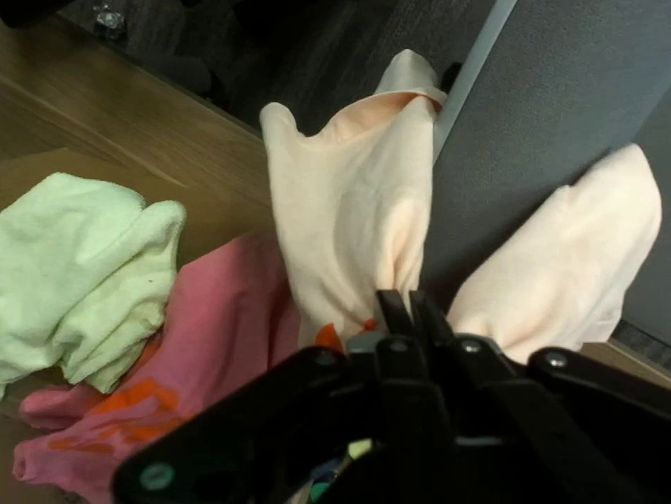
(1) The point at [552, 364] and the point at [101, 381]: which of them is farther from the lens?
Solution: The point at [101, 381].
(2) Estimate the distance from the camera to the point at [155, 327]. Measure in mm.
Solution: Roughly 402 millimetres.
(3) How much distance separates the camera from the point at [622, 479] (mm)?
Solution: Roughly 77 millimetres.
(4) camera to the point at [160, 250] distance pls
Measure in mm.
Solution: Roughly 424 millimetres.
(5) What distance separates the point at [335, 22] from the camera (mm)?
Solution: Roughly 1234 millimetres.
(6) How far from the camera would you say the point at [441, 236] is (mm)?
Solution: Roughly 276 millimetres.
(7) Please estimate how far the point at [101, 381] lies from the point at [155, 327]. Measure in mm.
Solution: Roughly 66 millimetres.
